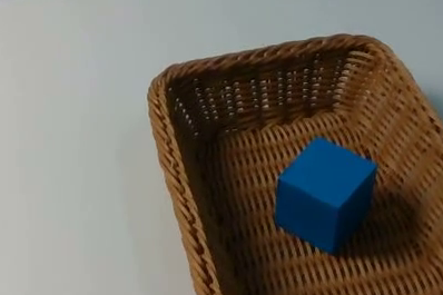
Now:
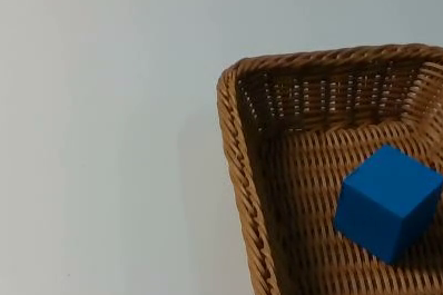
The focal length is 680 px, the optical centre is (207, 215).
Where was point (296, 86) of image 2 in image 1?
[227, 87]
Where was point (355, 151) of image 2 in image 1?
[291, 146]
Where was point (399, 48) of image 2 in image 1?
[324, 40]
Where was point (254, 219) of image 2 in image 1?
[192, 226]
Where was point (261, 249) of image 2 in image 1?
[201, 255]
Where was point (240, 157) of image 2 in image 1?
[175, 165]
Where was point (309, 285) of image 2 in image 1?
[256, 284]
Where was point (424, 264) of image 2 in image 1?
[365, 251]
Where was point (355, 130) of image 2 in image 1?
[290, 125]
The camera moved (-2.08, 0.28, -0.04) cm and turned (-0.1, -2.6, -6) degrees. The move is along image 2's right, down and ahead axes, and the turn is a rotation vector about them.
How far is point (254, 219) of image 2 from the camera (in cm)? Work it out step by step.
In image 1: (192, 226)
Lens distortion: small
With the camera's turn undone = (192, 226) rotated by (0.1, 2.6, 6) degrees = (222, 225)
Disparity in x = 222 - 254 = -32 px
Pixels from centre = 222 - 207 = 15 px
Depth = (focal length × move right - pixels from centre × move ahead) / disparity = (680 × (-2.08) - 15 × (-0.04)) / (-32) = (-1414.4 - (-0.6)) / (-32) = -1413.8 / (-32) = 44.2 cm
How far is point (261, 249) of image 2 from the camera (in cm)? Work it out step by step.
In image 1: (201, 255)
Lens distortion: small
With the camera's turn undone = (201, 255) rotated by (0.1, 2.6, 6) degrees = (228, 255)
Disparity in x = 228 - 261 = -33 px
Pixels from centre = 228 - 207 = 21 px
Depth = (focal length × move right - pixels from centre × move ahead) / disparity = (680 × (-2.08) - 21 × (-0.04)) / (-33) = (-1414.4 - (-0.84)) / (-33) = -1413.56 / (-33) = 42.8 cm
